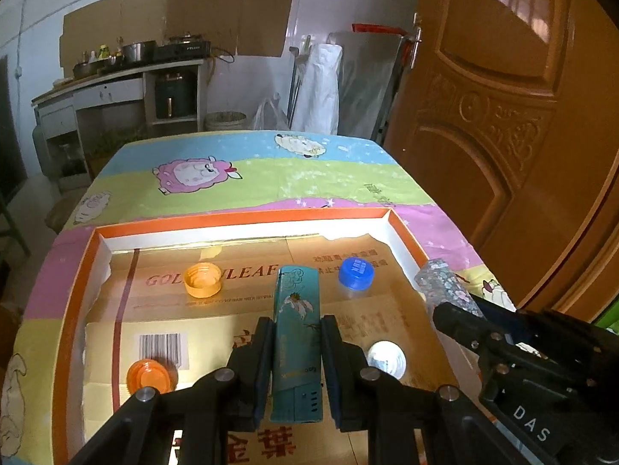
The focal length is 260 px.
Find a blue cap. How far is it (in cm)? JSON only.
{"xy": [357, 273], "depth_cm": 21.4}
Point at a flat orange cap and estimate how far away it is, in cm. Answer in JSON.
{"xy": [148, 377], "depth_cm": 12.8}
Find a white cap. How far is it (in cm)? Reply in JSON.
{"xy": [386, 358], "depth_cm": 16.2}
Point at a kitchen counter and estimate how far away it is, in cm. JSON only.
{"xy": [118, 81], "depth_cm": 92.8}
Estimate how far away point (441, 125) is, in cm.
64.1
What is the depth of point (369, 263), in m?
0.224
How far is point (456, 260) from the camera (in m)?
0.275
